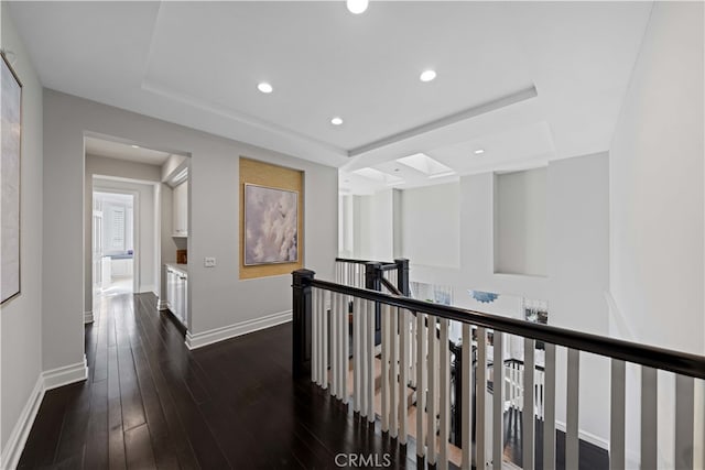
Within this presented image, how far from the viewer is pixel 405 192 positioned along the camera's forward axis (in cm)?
884

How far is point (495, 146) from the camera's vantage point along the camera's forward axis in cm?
489

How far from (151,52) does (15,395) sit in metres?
2.58

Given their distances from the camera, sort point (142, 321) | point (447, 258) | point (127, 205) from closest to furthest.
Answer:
point (142, 321), point (447, 258), point (127, 205)

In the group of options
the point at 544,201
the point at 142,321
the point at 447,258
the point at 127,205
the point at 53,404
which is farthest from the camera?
the point at 127,205

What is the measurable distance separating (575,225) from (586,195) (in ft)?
1.72

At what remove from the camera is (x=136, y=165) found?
4.90 m

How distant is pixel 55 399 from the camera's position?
223cm

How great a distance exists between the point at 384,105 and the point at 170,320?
4.46 m

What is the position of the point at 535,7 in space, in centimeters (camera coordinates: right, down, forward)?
(107, -133, 158)

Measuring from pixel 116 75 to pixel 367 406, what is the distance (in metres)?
3.29

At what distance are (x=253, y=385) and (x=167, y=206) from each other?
4255mm

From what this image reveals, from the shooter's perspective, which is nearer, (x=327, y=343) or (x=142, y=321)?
(x=327, y=343)

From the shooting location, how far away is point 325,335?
94.5 inches

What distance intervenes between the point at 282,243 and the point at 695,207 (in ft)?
13.4

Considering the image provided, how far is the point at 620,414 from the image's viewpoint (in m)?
1.05

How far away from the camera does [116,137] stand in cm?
276

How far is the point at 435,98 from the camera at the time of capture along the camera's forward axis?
2877 millimetres

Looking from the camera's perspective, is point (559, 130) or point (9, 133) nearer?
point (9, 133)

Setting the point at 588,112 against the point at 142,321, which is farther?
the point at 142,321

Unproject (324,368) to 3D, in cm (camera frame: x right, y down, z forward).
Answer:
(-25, 119, 240)

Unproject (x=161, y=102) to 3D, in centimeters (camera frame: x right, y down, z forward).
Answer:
(-193, -133, 273)

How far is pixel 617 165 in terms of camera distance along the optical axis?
3.18 metres
